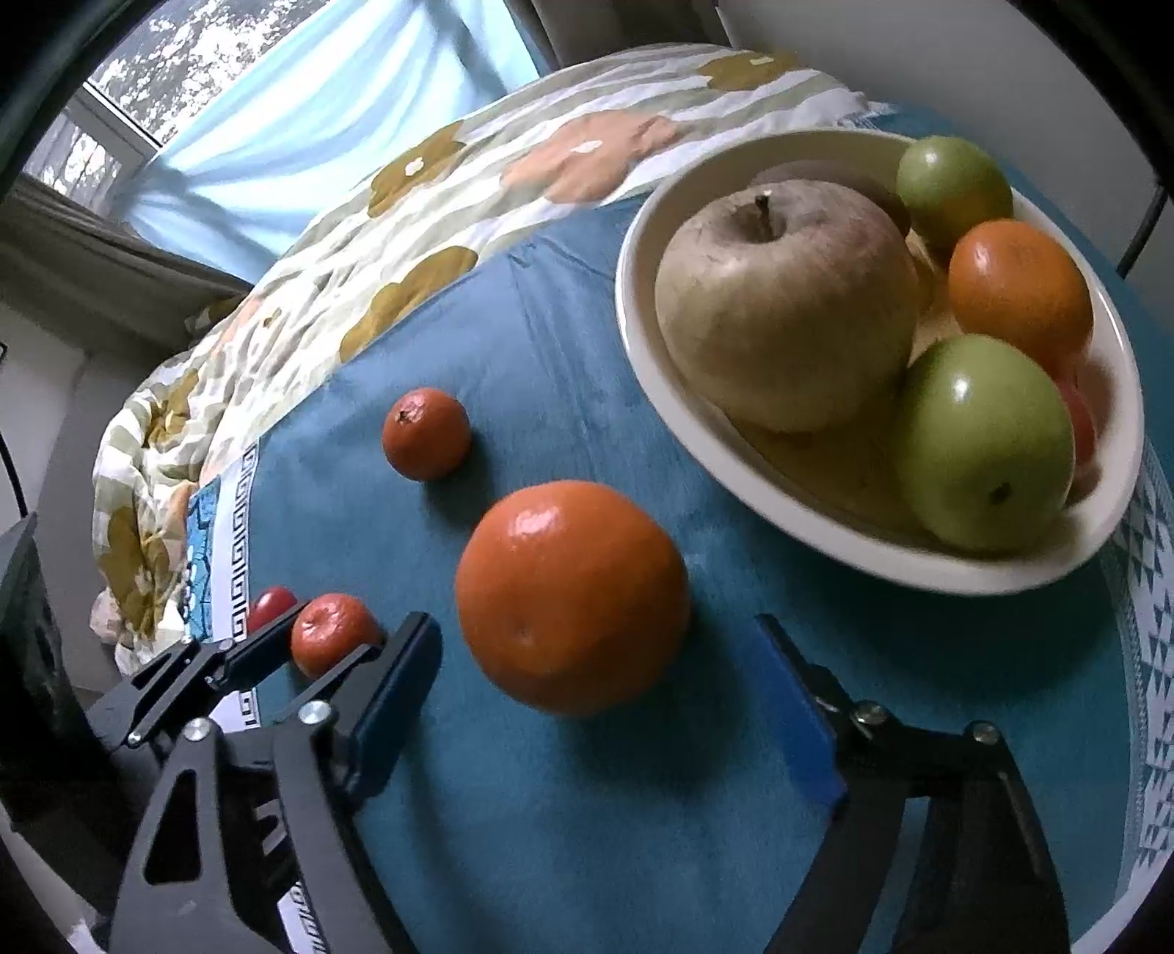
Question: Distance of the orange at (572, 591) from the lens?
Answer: Estimated at 9.3 centimeters.

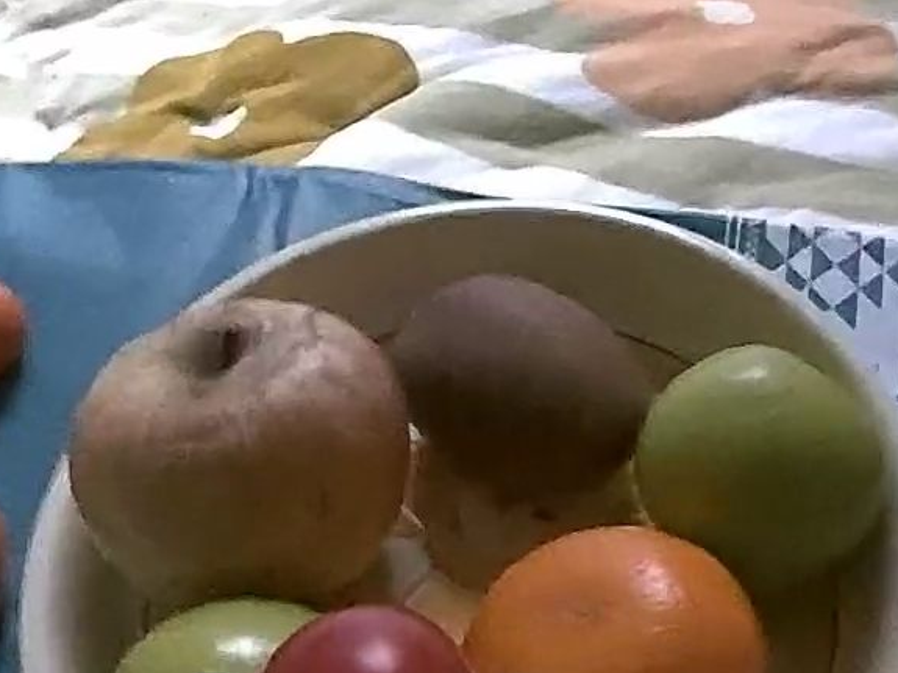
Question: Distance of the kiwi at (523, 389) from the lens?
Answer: Estimated at 20.8 centimeters.

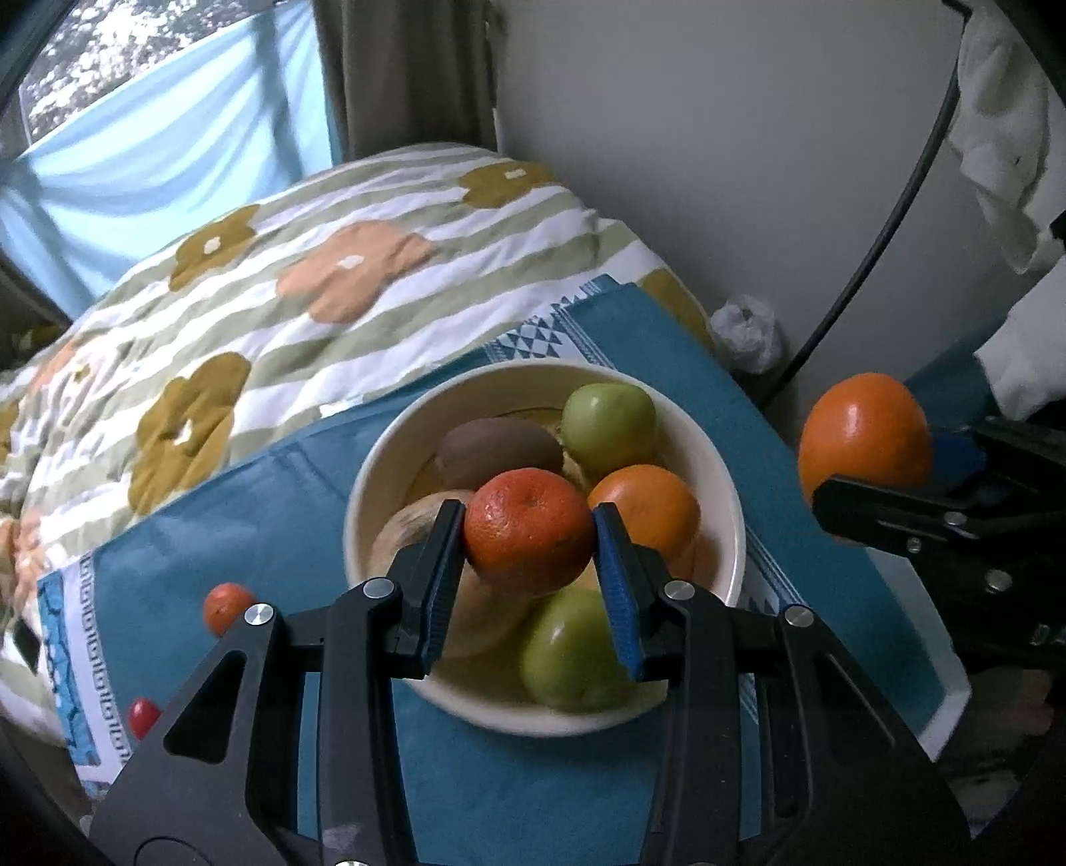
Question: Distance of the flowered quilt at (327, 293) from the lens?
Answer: Estimated at 60.6 centimeters.

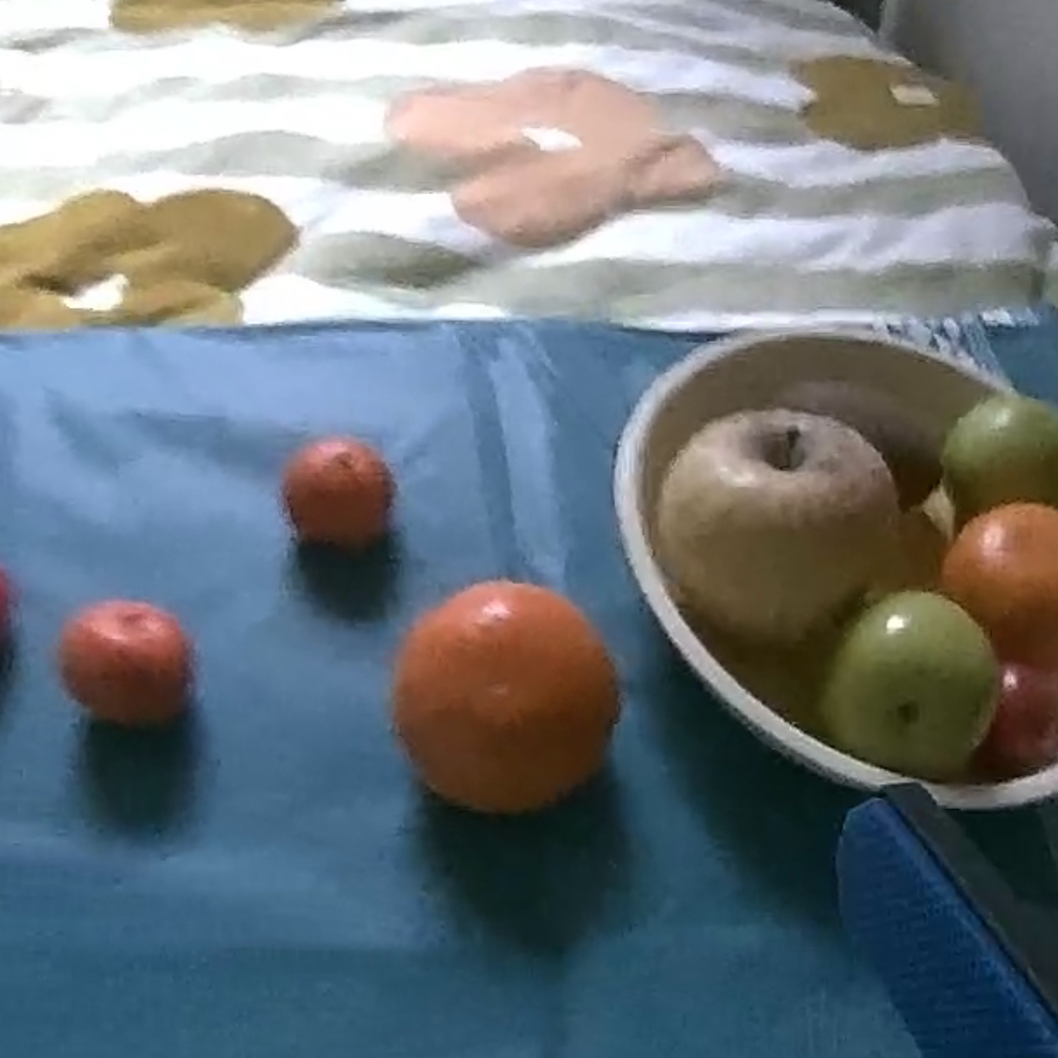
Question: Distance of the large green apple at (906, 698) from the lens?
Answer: Estimated at 25.5 centimeters.

